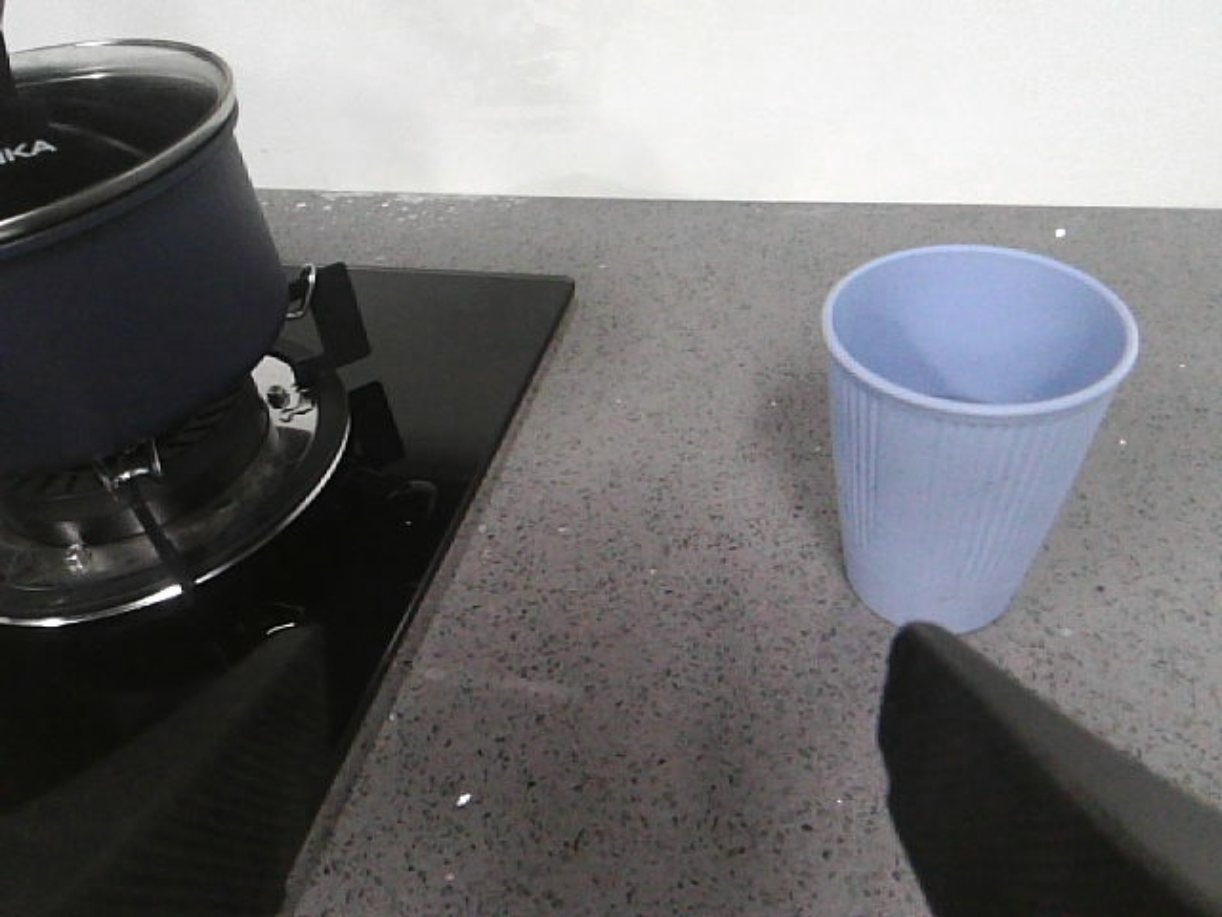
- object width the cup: 7.3 cm
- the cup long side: 11.9 cm
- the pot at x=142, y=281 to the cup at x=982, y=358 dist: 26.2 cm
